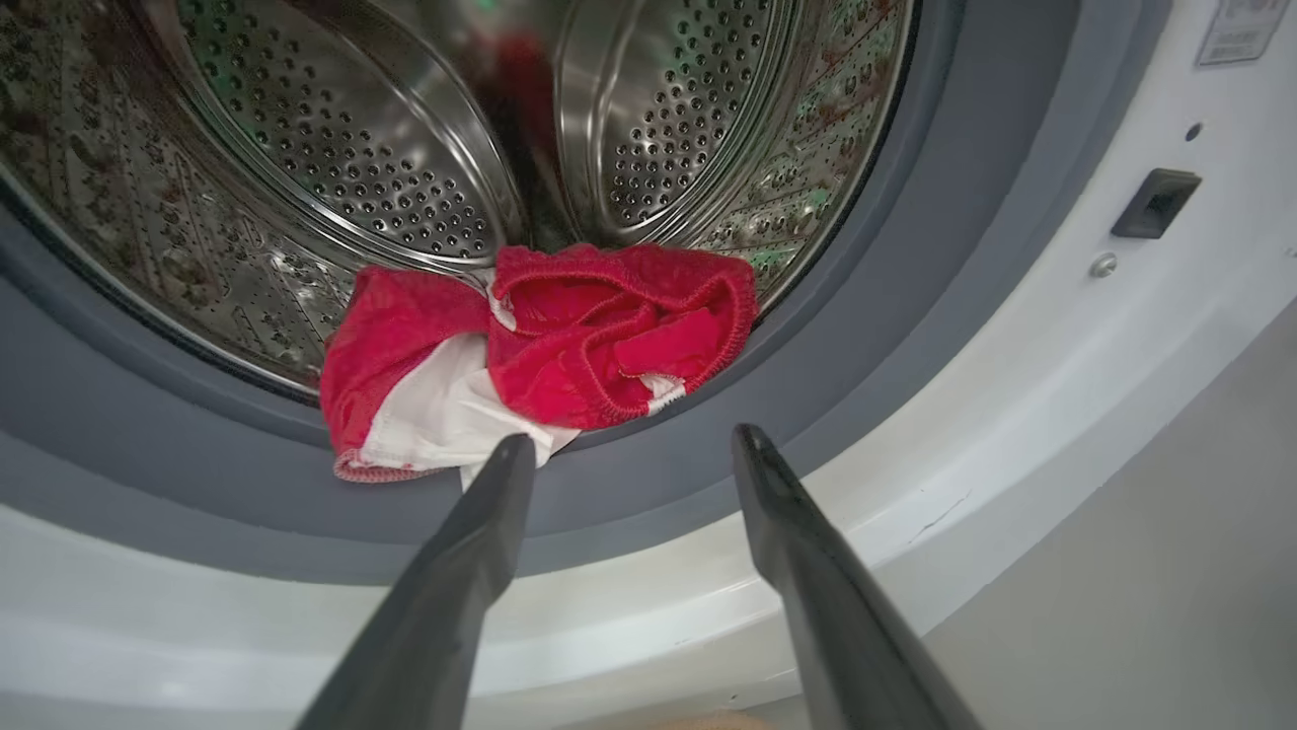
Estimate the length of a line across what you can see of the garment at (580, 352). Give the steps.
Real span ~ 17.8 cm
Opposite edges: (320, 390), (749, 329)
Span in pixels = sqrt((749 - 320)**2 + (390 - 329)**2) = 433 px
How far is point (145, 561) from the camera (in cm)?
14.1
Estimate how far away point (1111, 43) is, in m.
0.099
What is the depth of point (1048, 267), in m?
0.147
